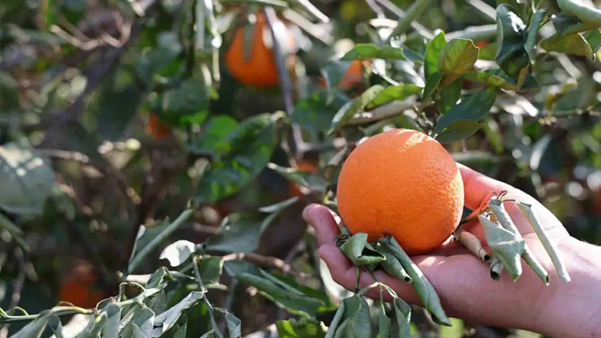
What's the actual width across the orange @ (x=402, y=190) in meters?

It measures about 0.078 m.

Kindly provide the distance between the orange @ (x=402, y=190) and the green leaf @ (x=239, y=158). [meters]

About 0.201 m, straight-line.

In terms of distance to the camera, which is greater: the orange @ (x=402, y=190) or the green leaf @ (x=239, y=158)?

I think the green leaf.

